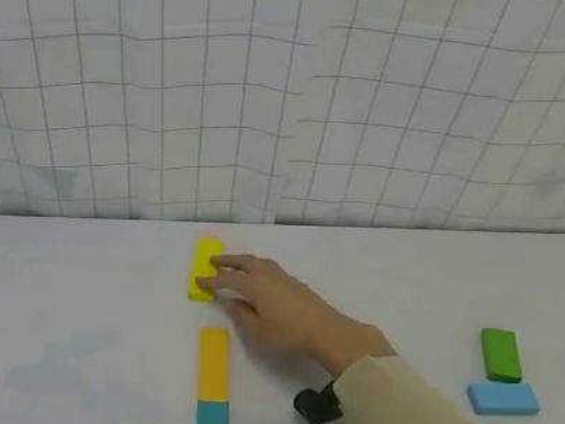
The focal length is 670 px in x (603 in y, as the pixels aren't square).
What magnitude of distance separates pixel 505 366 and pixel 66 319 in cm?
45.4

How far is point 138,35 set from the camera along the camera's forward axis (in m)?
0.648

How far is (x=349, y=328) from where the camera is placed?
2.065 feet

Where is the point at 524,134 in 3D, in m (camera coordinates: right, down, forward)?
(0.261, -0.097, 0.803)

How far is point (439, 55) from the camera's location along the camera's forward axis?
726 mm

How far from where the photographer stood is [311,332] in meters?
0.628

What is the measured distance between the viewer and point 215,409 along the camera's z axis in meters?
0.668

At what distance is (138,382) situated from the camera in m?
0.678

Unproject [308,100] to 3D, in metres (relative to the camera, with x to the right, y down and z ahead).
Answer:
(0.027, -0.135, 0.747)

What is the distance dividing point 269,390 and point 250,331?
0.209 feet

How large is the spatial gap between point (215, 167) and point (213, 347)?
23.5 centimetres

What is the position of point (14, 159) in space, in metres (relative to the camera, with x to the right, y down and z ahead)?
(-0.315, -0.067, 0.757)

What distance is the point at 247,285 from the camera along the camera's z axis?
705mm

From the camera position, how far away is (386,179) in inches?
33.71

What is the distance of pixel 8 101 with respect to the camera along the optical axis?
2.258ft
